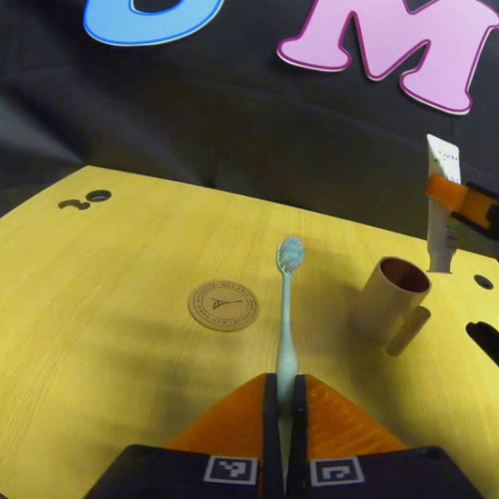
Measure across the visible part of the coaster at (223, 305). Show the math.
True span ≈ 9.1 cm
Opposite edges: (187, 302), (259, 308)
Span in pixels = sqrt((259 - 187)^2 + (308 - 302)^2) = 72 px
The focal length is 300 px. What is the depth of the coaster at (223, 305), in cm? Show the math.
Depth = focal length * true span / span in pixels = 300 * 9.1 / 72 = 37.9 cm
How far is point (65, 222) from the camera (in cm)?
40.8
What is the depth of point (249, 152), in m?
0.546
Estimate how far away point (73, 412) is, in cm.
18.5
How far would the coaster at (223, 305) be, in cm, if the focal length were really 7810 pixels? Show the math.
Depth = focal length * true span / span in pixels = 7810 * 9.1 / 72 = 987.1 cm
